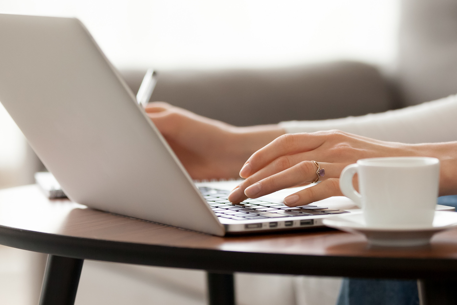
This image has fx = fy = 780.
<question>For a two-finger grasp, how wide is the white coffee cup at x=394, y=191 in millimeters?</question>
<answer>91 mm</answer>
